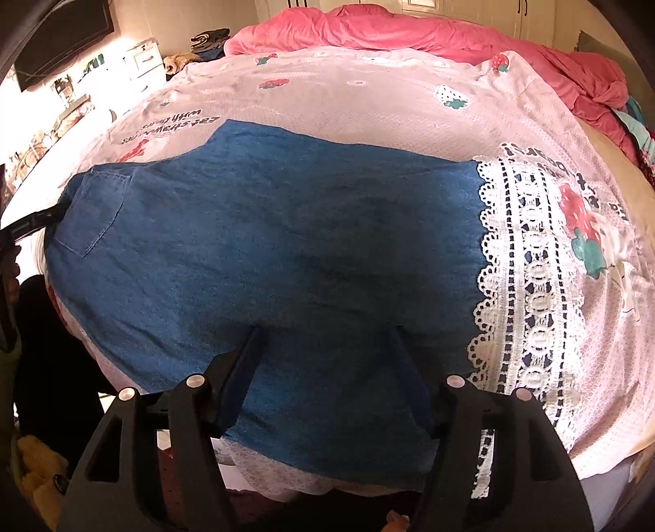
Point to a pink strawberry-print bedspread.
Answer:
(348, 94)

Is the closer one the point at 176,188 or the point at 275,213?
the point at 275,213

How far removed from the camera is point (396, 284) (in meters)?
0.12

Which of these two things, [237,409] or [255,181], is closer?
[237,409]

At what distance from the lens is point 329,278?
124mm

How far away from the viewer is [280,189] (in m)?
0.16

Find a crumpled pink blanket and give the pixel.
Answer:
(409, 29)

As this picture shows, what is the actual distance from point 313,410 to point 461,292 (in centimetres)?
8.9

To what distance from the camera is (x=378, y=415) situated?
9.3cm

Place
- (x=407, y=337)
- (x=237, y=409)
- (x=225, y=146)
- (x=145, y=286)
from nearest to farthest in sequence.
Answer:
(x=237, y=409) < (x=407, y=337) < (x=145, y=286) < (x=225, y=146)

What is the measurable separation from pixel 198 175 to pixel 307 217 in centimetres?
11.7

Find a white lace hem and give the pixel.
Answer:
(528, 266)

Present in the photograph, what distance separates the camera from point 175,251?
5.63 inches

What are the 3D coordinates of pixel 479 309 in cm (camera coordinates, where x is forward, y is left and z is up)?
(10.5, -7.5, -2.0)

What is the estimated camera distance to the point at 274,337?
11.4cm

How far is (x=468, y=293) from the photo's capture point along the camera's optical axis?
11.0 cm

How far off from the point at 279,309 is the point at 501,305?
11.2cm

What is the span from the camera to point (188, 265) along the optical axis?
13.6 centimetres

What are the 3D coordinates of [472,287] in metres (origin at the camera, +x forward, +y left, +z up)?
(0.110, -0.073, -0.009)

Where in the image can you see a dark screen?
(61,37)

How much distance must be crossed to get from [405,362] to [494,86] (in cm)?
53.3
